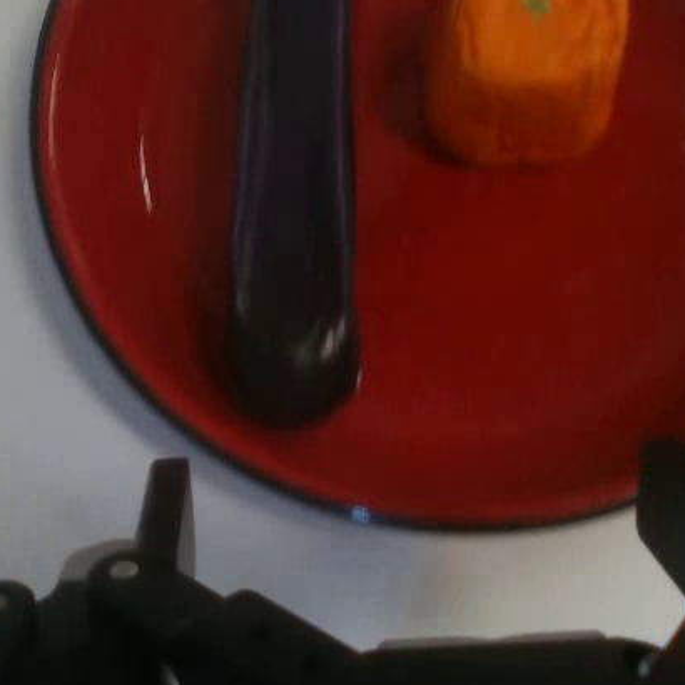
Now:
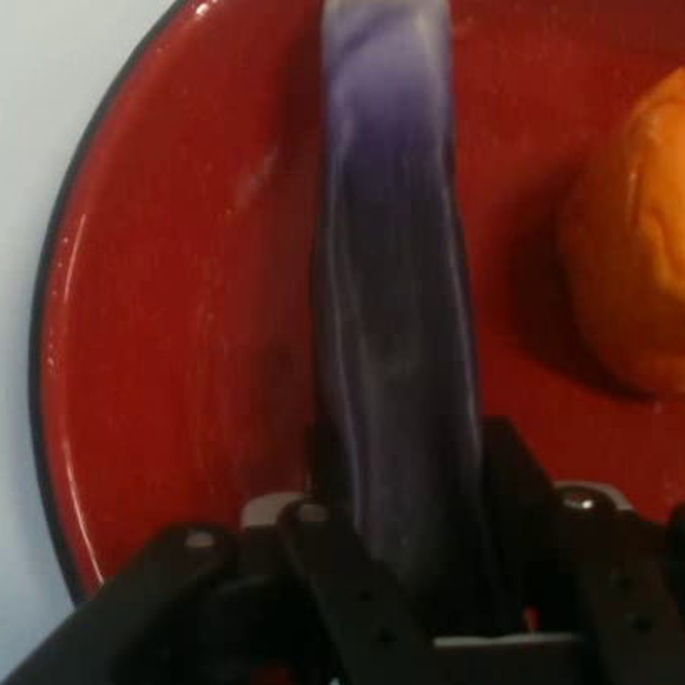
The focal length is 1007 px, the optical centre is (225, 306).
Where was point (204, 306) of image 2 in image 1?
[162, 69]
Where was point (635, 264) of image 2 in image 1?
[452, 53]
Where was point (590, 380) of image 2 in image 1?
[429, 150]
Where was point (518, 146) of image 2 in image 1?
out of view
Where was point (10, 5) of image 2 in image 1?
out of view
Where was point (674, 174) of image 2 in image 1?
out of view
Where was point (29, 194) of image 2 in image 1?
out of view
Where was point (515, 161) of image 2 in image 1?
out of view
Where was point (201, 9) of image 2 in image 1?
out of view
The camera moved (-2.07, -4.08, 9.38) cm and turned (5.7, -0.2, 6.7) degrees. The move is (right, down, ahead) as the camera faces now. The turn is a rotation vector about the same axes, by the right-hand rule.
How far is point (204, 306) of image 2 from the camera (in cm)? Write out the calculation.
Match in image 1: (162, 69)
Lens distortion: small
With the camera's turn undone = (162, 69) rotated by (-5.7, 0.2, -6.7) degrees = (146, 181)
Parallax in y = 181 - 306 = -125 px
Pixels from centre = 181 - 306 = -125 px
Depth = (focal length * move down - pixels from centre * move ahead) / parallax = (1007 * (-4.08) - (-125) * 9.38) / (-125) = (-4108.56 - (-1172.5)) / (-125) = -2936.06 / (-125) = 23.5 cm
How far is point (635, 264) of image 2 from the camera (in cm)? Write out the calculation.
Match in image 1: (452, 53)
Lens distortion: small
With the camera's turn undone = (452, 53) rotated by (-5.7, 0.2, -6.7) degrees = (426, 133)
Parallax in x = 426 - 635 = -209 px
Pixels from centre = 426 - 225 = 201 px
Depth = (focal length * move right - pixels from centre * move ahead) / parallax = (1007 * (-2.07) - 201 * 9.38) / (-209) = (-2084.49 - 1885.38) / (-209) = -3969.87 / (-209) = 19.0 cm
